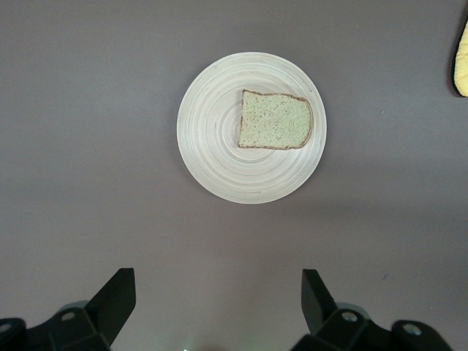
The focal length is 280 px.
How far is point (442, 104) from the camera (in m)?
0.59
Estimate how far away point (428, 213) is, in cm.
62.9
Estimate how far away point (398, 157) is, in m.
0.61
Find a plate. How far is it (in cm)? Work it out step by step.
Location: (244, 175)
Endpoints: (251, 53), (251, 203)
Apparent size = 203 − 53 = 150 px
Physical size ≈ 30.5 cm
Depth = focal length × physical size / apparent size = 280 × 30.5 / 150 = 56.9 cm
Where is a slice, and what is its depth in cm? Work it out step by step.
Location: (275, 120)
Endpoints: (241, 118), (310, 125)
Apparent size = √((310 − 241)² + (125 − 118)²) = 69 px
Physical size ≈ 14.0 cm
Depth = focal length × physical size / apparent size = 280 × 14.0 / 69 = 56.8 cm
